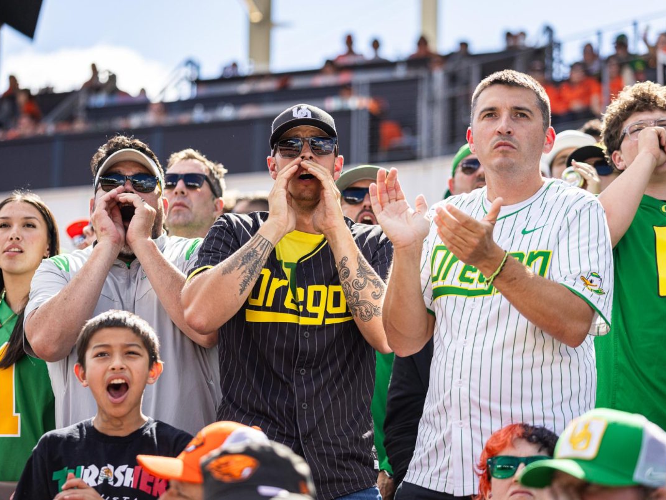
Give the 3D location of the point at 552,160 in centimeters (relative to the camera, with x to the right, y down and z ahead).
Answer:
(133, -54, 586)

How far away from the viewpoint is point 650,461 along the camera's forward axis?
2.56 meters

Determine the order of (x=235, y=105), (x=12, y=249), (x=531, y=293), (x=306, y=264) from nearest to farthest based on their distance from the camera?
(x=531, y=293), (x=306, y=264), (x=12, y=249), (x=235, y=105)

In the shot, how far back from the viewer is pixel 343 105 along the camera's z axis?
13563 millimetres

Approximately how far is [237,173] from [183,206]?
27.5ft

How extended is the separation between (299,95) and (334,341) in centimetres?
1137

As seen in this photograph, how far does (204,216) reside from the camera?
5.77 metres

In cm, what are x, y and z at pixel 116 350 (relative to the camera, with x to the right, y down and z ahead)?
(-82, 38, 368)

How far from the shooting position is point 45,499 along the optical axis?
11.4 ft

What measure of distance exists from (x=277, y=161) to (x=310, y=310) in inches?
26.4

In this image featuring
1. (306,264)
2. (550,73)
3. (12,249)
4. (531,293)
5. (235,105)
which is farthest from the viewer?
(235,105)

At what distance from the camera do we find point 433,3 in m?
18.2

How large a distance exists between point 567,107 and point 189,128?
5.61 m

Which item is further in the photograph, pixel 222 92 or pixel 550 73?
pixel 222 92

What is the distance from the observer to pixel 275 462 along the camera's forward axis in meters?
2.35

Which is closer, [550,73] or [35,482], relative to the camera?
[35,482]

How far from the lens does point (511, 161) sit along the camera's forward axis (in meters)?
3.59

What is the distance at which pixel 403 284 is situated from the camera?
354 centimetres

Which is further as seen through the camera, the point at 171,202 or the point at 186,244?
the point at 171,202

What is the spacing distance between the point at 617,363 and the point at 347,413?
3.69 feet

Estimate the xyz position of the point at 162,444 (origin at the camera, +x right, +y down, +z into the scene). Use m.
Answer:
(-0.63, 0.71, 3.55)

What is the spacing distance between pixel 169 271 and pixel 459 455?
144cm

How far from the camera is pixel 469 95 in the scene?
41.9 feet
